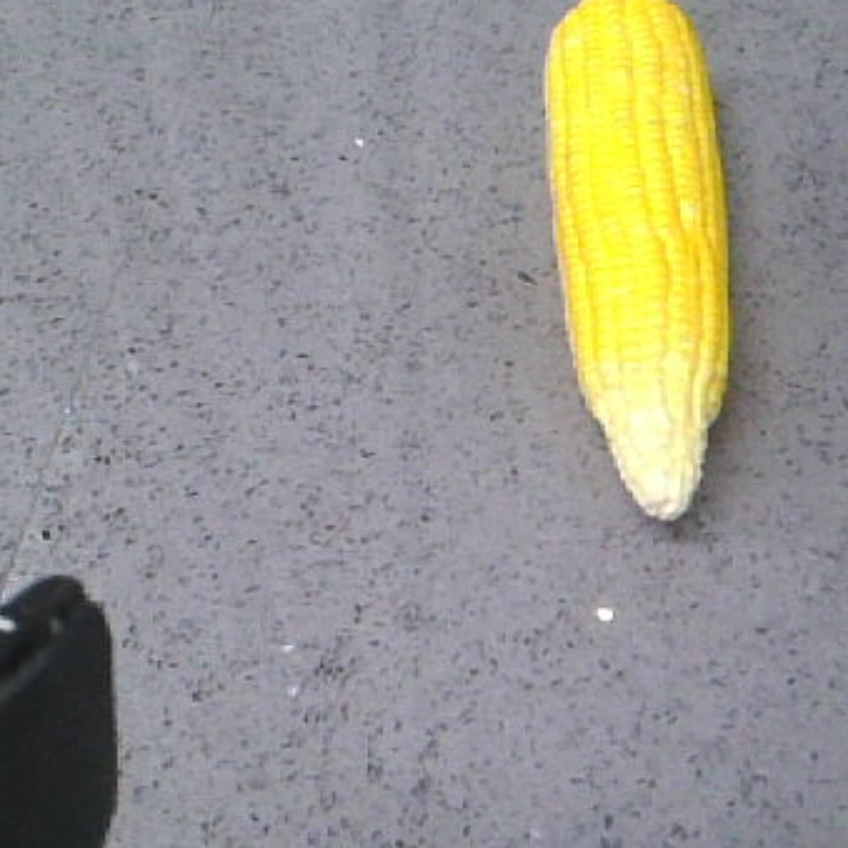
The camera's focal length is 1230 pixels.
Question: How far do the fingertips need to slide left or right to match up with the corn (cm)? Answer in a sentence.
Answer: The side offset from the fingertips to the corn works out to 4.1 centimetres to the right.

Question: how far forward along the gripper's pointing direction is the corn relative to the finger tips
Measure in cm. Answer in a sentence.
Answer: The forward offset of the corn from the gripper's fingertips along the gripper's axis is 23.4 centimetres.

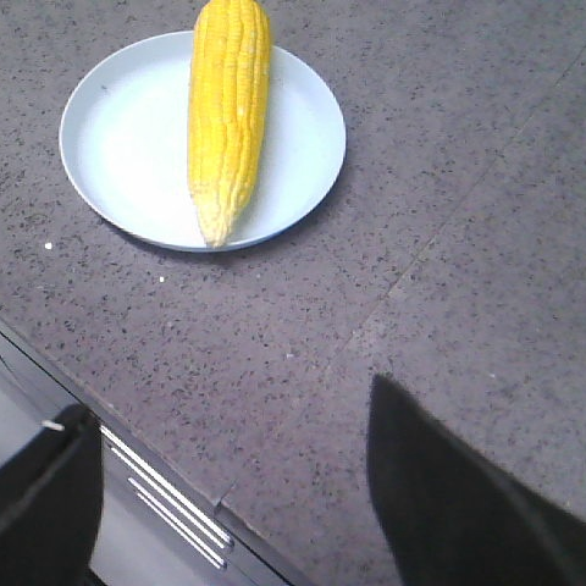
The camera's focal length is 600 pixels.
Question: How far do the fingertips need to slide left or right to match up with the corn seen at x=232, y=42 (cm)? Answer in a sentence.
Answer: The side offset from the fingertips to the corn works out to 0.2 centimetres to the left.

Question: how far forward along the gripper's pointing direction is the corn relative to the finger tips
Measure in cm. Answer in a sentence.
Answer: The forward offset of the corn from the gripper's fingertips along the gripper's axis is 30.0 centimetres.

